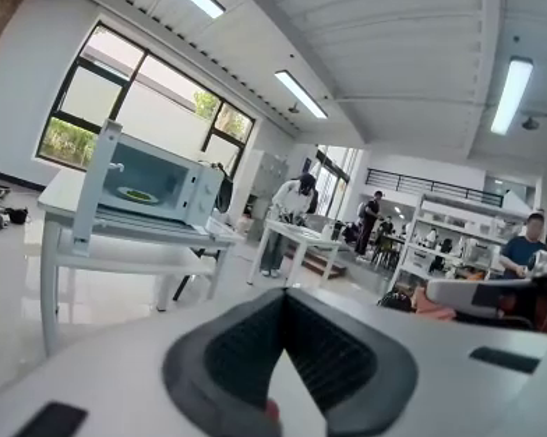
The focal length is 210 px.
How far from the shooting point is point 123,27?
1.864m

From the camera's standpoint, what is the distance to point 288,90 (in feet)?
10.294

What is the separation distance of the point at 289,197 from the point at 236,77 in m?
2.508

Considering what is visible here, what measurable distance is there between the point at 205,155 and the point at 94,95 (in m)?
2.118

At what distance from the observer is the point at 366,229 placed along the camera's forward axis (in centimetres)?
386.3

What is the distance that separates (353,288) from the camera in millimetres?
3132

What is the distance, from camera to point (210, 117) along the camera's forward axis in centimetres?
354.4

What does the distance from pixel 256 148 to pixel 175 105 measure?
1.782 metres

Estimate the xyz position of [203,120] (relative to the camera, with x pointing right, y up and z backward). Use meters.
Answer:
(-1.312, 1.755, -3.480)

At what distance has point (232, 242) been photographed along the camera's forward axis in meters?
0.915

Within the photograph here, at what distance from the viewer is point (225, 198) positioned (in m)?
2.719

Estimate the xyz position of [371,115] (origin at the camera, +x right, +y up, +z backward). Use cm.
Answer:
(158.1, 161.5, -289.4)

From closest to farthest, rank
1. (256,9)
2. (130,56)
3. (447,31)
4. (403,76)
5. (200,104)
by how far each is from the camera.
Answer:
(447,31) → (256,9) → (403,76) → (130,56) → (200,104)

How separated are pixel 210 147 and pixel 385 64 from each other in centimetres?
317.7

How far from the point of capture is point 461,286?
150 millimetres

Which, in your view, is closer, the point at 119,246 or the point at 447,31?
the point at 119,246

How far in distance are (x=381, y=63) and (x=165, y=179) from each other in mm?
2443

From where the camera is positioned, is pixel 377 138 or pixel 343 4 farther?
pixel 377 138

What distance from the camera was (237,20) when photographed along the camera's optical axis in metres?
1.785

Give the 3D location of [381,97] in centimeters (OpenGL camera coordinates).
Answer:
(142.9, 155.8, -226.9)

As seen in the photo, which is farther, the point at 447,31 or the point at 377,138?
the point at 377,138

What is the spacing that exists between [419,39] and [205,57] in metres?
3.072

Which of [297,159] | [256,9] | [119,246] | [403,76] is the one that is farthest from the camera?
[297,159]
